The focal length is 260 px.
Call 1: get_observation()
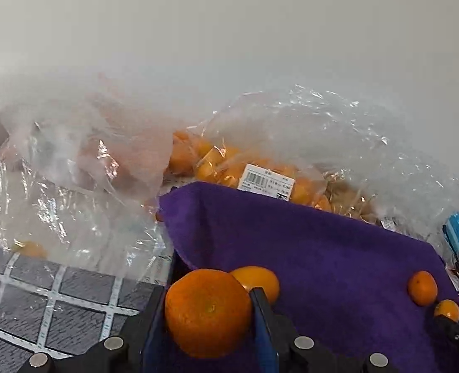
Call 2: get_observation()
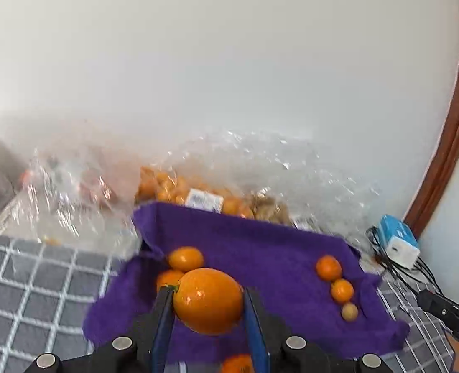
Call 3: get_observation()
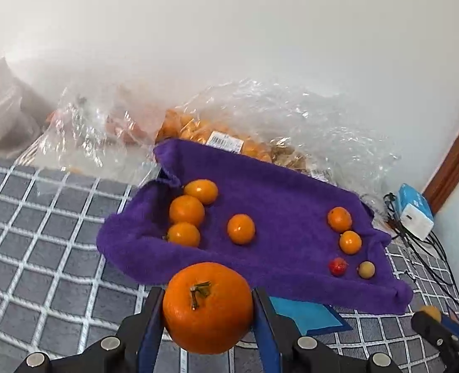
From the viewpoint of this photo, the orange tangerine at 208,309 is 0.089 m away.
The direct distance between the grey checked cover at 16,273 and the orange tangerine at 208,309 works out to 0.214 m.
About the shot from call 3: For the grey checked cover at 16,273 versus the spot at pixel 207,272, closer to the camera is the spot at pixel 207,272.
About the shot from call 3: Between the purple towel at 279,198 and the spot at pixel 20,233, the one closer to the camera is the spot at pixel 20,233.
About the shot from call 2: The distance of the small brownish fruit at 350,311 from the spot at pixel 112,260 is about 0.311 m.
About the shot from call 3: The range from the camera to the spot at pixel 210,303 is 0.091 m.
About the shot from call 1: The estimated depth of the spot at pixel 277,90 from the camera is 0.283 m.
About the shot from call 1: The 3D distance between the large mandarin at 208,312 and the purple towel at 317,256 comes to 0.175 m.
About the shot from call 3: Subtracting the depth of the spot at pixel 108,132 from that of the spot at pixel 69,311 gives -0.164 m.
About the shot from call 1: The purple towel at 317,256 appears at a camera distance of 0.236 m.
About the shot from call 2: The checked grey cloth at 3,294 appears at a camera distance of 0.171 m.
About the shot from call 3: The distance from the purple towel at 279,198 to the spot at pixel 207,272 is 0.302 m.
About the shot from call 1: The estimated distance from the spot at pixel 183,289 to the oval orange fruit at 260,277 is 0.077 m.
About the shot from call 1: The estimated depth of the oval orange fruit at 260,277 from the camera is 0.161 m.
